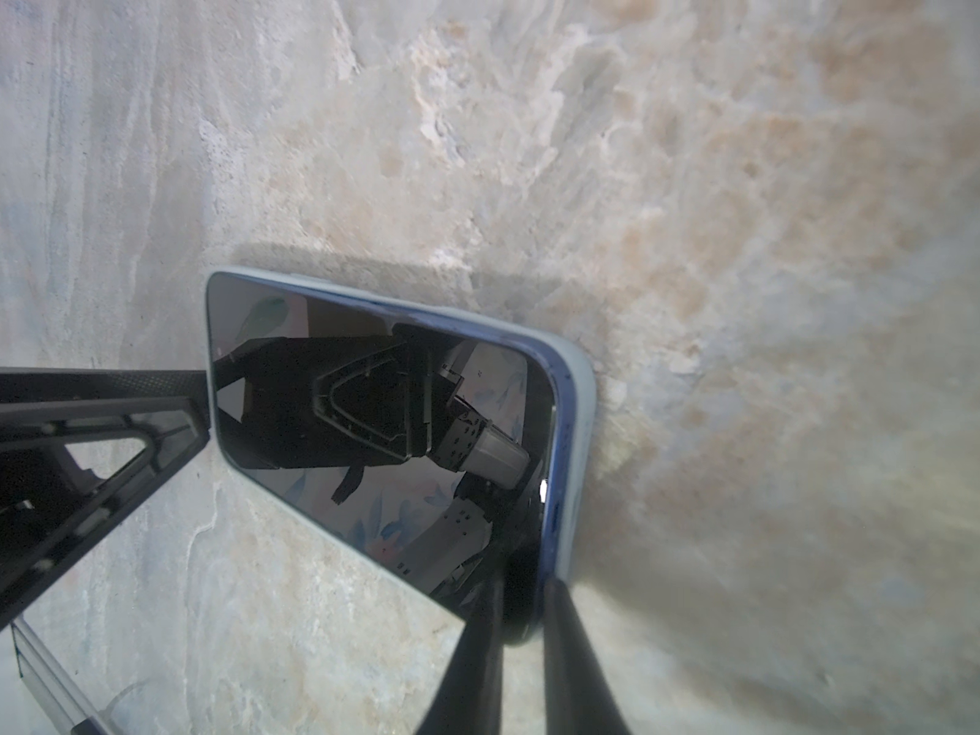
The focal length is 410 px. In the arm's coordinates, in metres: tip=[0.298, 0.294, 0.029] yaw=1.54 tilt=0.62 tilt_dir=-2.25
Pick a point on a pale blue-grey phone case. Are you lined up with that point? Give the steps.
Pale blue-grey phone case: at (578, 406)
Going straight down, the gripper lands at: (517, 603)
Gap right in the picture ~ 0.011 m
Gap up in the picture ~ 0.043 m
Picture right, in the arm's axes = (cos(yaw), sin(yaw)) = (cos(1.54), sin(1.54)) = (0.031, 1.000)
Picture up, in the arm's axes = (-sin(yaw), cos(yaw)) = (-1.000, 0.031)
Move = gap right * picture right + gap up * picture up = 0.011 * (0.031, 1.000) + 0.043 * (-1.000, 0.031) = (-0.043, 0.012) m
Target = tip + move = (0.298, 0.294) + (-0.043, 0.012) = (0.255, 0.306) m
Distance to move = sqrt((-0.043)**2 + 0.012**2) = 0.045 m
Lined up (within 0.02 m)? 0.045 >= 0.02, so no
